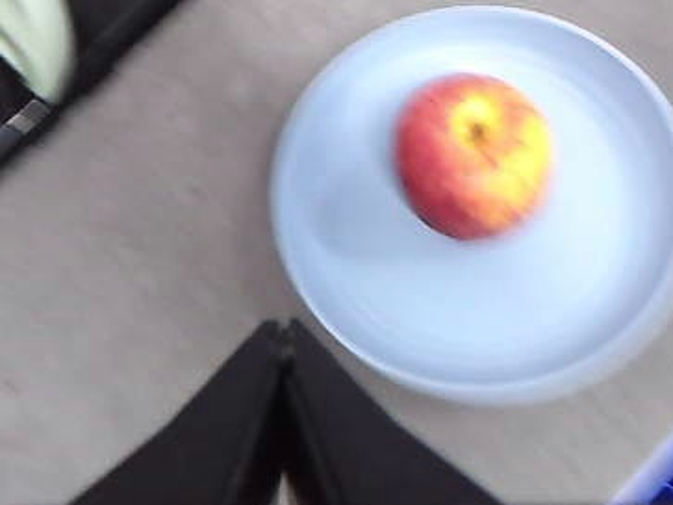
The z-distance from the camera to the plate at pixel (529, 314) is 40.5 centimeters.
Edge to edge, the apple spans 7.5 centimeters.
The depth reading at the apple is 40.6 centimeters.
